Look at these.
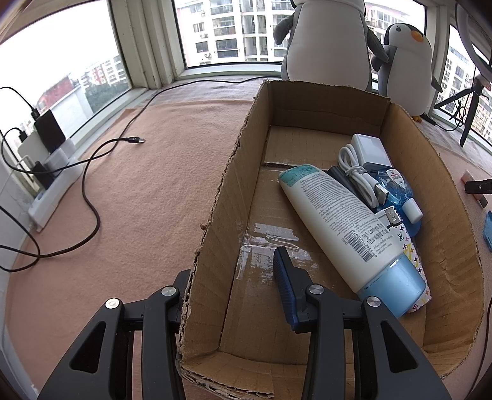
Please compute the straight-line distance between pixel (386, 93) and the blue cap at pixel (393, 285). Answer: Around 39.0 cm.
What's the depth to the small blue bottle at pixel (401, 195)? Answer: Its depth is about 12.0 cm.
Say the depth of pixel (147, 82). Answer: Somewhere near 40.6 cm.
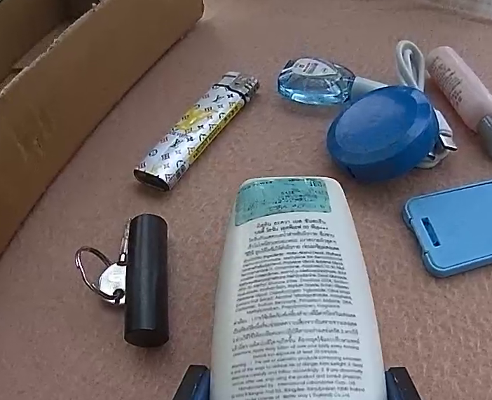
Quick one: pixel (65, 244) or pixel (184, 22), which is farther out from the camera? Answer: Looks like pixel (184, 22).
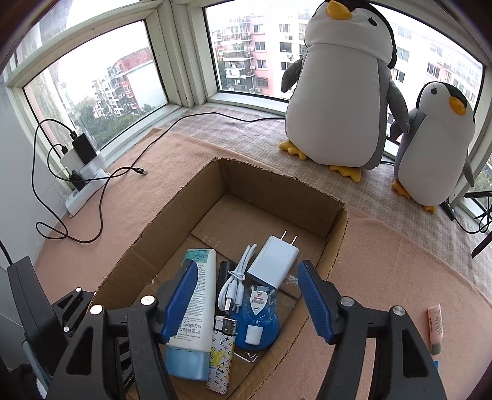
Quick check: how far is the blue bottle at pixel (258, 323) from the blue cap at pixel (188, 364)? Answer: Straight line: 7.4 cm.
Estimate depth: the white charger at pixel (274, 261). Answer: 17.8 cm from the camera.
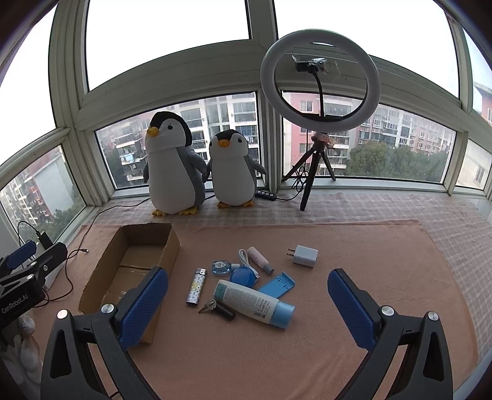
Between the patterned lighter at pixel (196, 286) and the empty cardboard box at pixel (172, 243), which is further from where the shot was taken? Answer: The empty cardboard box is the more distant one.
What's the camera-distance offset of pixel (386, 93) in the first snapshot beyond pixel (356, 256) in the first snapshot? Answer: 18.2 cm, approximately.
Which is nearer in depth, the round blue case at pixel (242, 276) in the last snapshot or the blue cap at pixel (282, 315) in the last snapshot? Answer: The blue cap, I think.
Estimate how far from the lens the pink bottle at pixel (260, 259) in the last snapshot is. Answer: Maybe 37.1 cm.
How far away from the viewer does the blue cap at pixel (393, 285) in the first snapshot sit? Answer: Approximately 7.5 cm.
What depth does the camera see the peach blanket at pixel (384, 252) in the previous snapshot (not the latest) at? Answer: About 19.5 cm.
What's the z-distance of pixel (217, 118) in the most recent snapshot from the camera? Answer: Close to 51.6 cm.
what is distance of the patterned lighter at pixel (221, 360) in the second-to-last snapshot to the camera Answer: The camera is 13.2 cm from the patterned lighter at pixel (221, 360) in the second-to-last snapshot.
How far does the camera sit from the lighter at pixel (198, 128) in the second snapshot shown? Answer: Close to 20.9 cm.
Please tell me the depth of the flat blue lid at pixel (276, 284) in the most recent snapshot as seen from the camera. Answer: I'd say 33.6 cm.
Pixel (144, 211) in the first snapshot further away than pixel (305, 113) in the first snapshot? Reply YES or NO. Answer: NO.
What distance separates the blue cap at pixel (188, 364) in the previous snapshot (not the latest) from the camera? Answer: Roughly 12.0 cm.
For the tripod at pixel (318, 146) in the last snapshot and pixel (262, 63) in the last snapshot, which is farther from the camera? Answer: My answer is the tripod at pixel (318, 146) in the last snapshot.
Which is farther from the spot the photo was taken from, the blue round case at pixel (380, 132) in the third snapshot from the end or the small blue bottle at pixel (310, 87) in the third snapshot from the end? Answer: It would be the small blue bottle.
